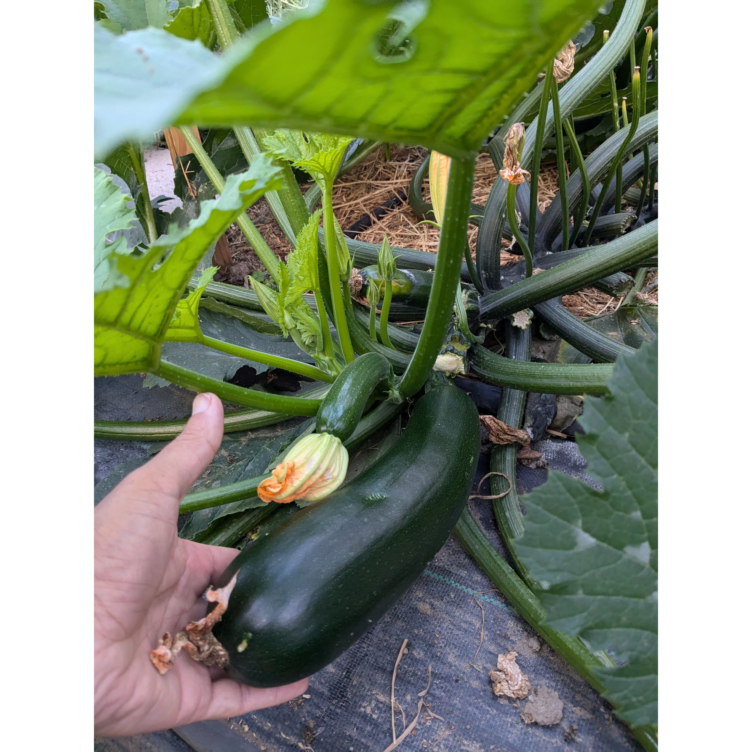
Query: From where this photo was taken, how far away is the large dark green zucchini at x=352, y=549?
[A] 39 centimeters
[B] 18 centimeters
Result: [A]
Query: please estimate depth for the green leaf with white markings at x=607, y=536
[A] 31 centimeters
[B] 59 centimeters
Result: [A]
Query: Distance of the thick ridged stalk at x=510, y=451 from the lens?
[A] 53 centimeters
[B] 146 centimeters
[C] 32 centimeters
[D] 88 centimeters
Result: [A]
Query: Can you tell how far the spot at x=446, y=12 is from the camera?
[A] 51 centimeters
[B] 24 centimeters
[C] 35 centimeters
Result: [B]
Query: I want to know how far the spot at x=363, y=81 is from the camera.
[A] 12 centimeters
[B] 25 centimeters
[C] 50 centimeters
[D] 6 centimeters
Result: [B]
